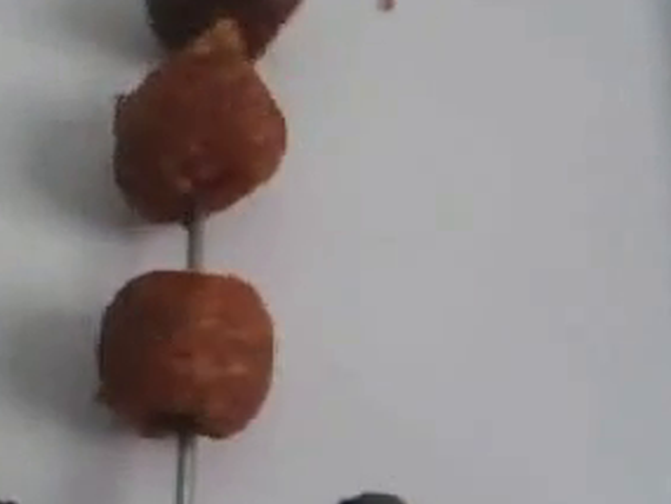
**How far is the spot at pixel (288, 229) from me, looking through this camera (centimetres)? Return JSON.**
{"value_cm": 18.8}

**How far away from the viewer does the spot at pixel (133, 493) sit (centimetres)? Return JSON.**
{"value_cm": 16.1}

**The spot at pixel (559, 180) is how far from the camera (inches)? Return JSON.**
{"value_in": 7.8}

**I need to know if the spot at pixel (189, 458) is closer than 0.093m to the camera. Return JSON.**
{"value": false}

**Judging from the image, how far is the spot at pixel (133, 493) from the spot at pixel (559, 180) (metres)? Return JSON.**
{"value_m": 0.087}

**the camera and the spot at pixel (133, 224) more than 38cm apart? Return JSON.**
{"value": false}

